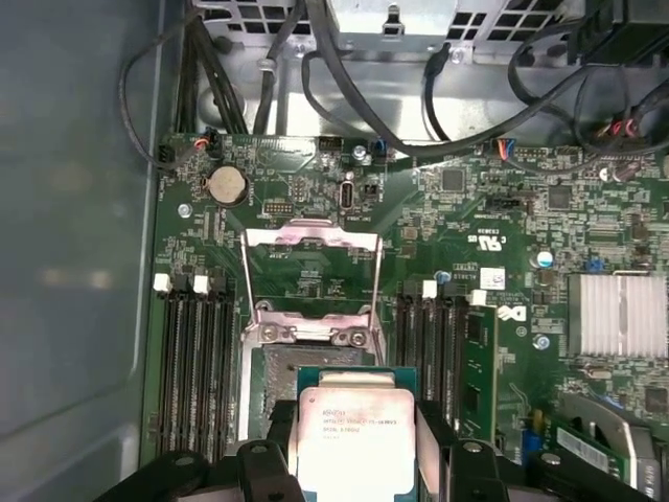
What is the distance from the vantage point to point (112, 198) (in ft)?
0.625

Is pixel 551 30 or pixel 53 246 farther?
pixel 551 30

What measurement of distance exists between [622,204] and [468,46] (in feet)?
0.409

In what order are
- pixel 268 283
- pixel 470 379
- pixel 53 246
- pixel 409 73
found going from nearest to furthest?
pixel 53 246 → pixel 470 379 → pixel 268 283 → pixel 409 73

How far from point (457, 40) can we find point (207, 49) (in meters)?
0.145

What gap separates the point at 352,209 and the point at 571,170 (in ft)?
0.394

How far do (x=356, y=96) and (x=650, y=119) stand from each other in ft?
0.571

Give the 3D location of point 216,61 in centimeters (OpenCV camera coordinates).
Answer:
(-6.7, -11.3, 24.0)

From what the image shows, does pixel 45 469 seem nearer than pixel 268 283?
Yes

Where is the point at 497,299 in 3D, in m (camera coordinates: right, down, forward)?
(0.088, 0.024, 0.221)

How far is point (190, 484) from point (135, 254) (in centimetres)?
14.6

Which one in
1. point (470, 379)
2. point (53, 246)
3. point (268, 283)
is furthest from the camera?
point (268, 283)

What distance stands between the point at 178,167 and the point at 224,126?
0.037 m

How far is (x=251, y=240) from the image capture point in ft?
0.737

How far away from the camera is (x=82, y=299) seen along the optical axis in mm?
170

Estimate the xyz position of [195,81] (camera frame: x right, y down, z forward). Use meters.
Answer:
(-0.082, -0.105, 0.248)

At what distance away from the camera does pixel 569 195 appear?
0.734ft

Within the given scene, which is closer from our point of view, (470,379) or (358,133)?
(470,379)

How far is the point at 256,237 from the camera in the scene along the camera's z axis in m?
0.225

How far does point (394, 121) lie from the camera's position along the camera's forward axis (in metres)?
0.243

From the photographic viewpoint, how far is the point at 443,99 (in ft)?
0.798

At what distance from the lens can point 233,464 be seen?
10.7 cm

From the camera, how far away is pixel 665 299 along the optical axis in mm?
213
